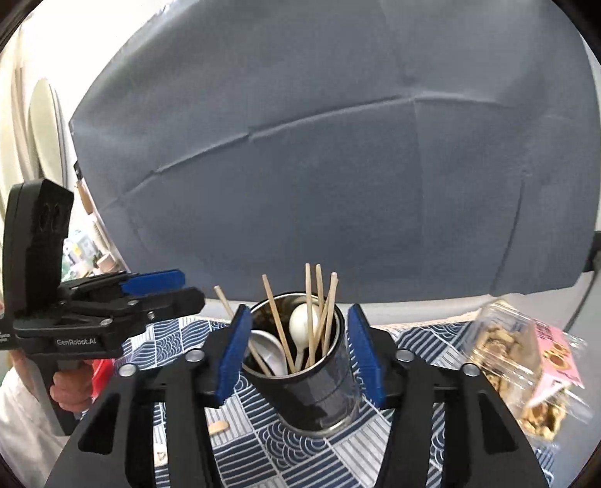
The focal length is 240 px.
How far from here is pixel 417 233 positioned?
301 millimetres

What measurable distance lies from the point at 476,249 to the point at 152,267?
71.2 centimetres

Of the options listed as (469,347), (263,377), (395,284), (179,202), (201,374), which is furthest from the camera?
(179,202)

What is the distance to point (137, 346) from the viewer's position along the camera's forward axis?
42.7 centimetres

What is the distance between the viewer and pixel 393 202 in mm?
288

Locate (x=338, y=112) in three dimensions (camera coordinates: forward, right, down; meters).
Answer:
(0.247, 0.045, -0.155)

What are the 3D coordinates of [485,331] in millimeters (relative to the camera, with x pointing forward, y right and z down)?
(241, 259, 119)

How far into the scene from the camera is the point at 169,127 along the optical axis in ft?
1.036

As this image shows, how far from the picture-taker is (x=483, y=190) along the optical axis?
0.237 meters

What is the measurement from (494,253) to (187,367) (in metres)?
0.394

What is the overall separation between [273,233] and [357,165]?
6.50 inches

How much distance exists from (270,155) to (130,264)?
0.588 metres

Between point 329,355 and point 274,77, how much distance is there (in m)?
0.307

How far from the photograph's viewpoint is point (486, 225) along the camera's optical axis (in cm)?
25.8

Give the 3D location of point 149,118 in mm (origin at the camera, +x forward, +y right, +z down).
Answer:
(315, -265, -225)

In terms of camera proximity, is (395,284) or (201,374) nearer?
(201,374)

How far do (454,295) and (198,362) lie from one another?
1.310ft

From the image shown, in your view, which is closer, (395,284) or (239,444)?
(239,444)

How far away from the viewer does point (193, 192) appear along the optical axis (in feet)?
1.214

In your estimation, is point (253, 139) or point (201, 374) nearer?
point (201, 374)

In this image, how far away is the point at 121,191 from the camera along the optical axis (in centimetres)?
43.1

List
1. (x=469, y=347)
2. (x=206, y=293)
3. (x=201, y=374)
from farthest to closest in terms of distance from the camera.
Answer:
1. (x=206, y=293)
2. (x=469, y=347)
3. (x=201, y=374)

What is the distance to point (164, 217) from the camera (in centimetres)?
42.5
